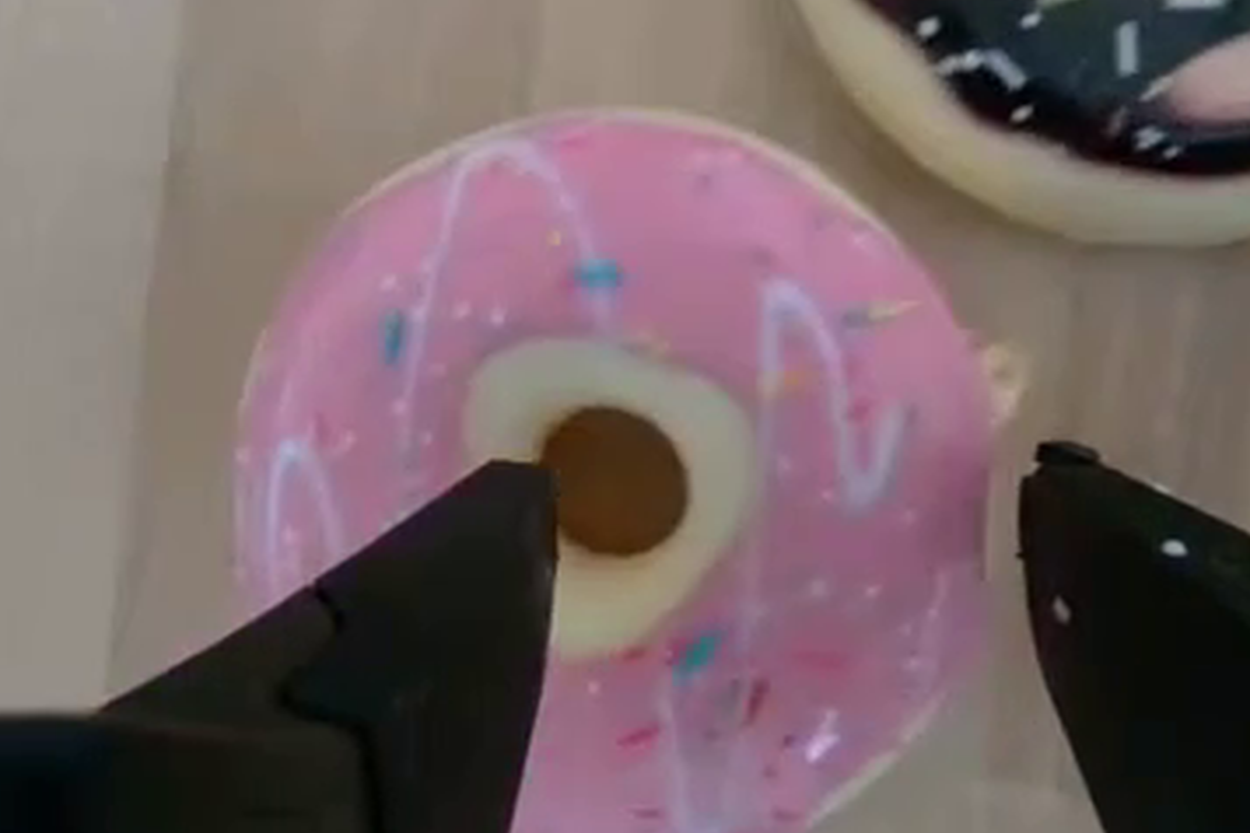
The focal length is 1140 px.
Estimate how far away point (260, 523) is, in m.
0.114
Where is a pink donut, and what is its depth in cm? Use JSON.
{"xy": [614, 264], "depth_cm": 10.7}
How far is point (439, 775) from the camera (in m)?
0.071
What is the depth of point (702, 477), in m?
0.109
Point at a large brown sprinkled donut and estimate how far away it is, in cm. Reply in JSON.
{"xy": [1167, 19], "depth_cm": 10.3}
